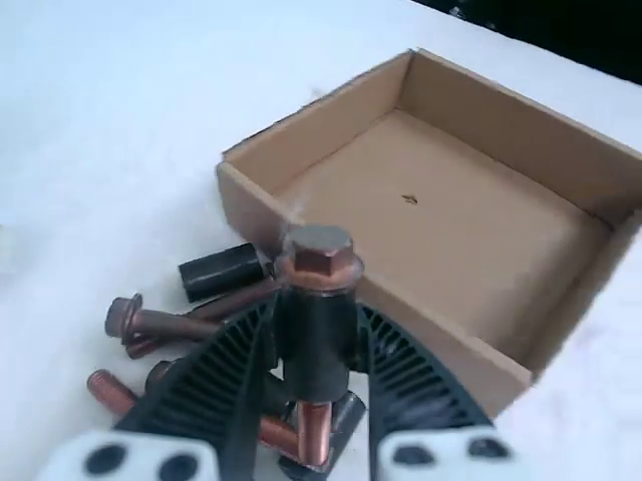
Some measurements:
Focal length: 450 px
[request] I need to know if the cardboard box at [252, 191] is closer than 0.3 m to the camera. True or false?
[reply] true
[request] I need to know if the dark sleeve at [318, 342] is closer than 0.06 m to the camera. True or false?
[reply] false
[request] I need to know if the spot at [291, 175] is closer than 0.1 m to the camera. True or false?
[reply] false
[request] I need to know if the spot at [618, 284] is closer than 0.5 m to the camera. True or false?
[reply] true
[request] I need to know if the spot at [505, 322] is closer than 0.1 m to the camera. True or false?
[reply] false
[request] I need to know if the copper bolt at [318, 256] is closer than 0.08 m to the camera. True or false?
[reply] false
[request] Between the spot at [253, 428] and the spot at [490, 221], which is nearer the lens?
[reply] spot at [253, 428]
